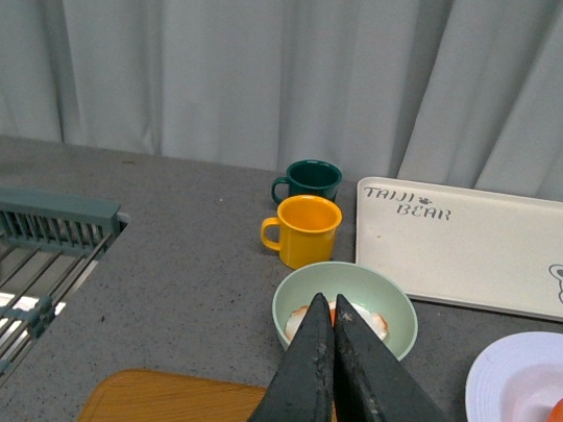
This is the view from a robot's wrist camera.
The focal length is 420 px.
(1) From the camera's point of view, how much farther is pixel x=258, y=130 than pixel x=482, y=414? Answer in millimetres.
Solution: 360 mm
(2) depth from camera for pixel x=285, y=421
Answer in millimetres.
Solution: 60 mm
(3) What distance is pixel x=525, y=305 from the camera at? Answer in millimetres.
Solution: 478 mm
